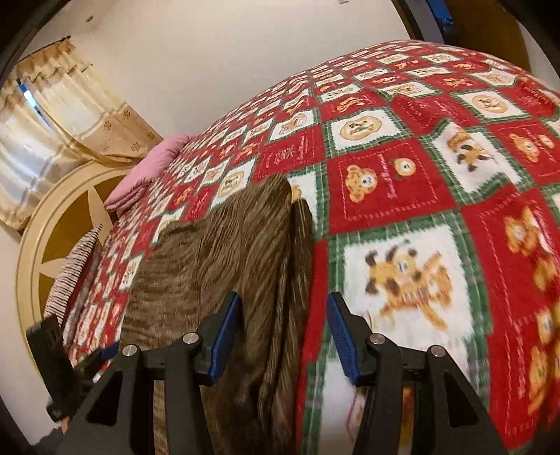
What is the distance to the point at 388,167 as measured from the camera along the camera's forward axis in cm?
15.2

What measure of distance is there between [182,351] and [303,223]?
11.2cm

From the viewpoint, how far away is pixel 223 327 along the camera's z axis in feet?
0.278

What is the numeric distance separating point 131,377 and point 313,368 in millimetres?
86

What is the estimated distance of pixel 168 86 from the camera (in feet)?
4.383

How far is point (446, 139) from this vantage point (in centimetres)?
13.0

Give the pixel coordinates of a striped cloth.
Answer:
(73, 266)

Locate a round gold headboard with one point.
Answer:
(59, 224)

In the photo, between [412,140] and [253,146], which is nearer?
[412,140]

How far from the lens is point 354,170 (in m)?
0.170

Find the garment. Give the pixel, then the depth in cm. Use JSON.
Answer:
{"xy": [227, 252], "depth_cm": 14.4}

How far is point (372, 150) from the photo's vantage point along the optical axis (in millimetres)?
172

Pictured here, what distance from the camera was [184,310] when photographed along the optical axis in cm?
15.8

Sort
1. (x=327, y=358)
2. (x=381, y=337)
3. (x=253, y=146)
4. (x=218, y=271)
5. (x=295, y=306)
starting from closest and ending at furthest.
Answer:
(x=381, y=337) < (x=327, y=358) < (x=295, y=306) < (x=218, y=271) < (x=253, y=146)

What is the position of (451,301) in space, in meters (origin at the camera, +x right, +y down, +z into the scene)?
(0.084, 0.030, 0.078)

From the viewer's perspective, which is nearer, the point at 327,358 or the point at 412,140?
the point at 327,358

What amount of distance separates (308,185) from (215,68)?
188.1 centimetres

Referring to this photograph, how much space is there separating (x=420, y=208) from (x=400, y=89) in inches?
9.41

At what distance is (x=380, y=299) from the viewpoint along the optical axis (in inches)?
4.02

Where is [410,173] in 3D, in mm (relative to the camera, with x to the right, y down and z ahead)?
(98, -51, 137)
